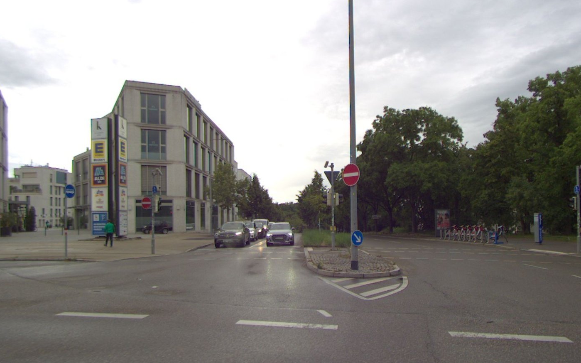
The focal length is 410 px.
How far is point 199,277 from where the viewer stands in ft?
33.1

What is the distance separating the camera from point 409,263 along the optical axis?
42.3 ft

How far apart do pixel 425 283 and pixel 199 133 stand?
52418 mm

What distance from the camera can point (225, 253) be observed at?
1696cm

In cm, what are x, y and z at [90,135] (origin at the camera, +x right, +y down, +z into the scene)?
(-1659, -365, 3430)

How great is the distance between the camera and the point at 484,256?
616 inches

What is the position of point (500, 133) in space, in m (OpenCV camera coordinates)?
(17.38, -3.83, 34.12)

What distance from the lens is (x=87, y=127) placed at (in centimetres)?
3411

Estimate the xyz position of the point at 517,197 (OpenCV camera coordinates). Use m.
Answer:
(16.76, 1.13, 30.11)

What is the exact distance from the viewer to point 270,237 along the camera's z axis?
2589cm

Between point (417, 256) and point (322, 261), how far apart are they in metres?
4.95

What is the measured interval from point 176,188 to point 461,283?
4223 cm

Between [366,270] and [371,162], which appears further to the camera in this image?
[371,162]

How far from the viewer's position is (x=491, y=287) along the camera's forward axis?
28.3 feet

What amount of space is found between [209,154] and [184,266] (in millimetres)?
53806

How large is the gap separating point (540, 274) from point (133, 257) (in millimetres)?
14604

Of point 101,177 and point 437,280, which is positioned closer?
point 437,280

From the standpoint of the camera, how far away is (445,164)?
41410 mm

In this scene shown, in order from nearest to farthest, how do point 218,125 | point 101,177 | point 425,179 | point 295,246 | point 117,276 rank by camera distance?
point 117,276
point 295,246
point 101,177
point 425,179
point 218,125

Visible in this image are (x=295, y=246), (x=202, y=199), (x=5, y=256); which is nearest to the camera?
(x=5, y=256)

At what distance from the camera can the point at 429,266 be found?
40.6 ft

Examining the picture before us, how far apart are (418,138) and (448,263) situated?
30822 millimetres

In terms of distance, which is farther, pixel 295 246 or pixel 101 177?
pixel 101 177
